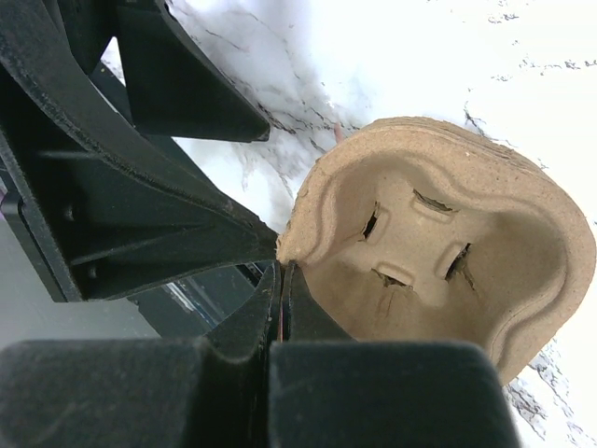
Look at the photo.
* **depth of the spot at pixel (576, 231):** 115 millimetres
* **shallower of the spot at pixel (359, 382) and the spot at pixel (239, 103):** The spot at pixel (359, 382)
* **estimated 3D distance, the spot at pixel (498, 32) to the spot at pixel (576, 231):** 108 millimetres
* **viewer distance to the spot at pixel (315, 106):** 215 millimetres
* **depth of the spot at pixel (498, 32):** 170 millimetres
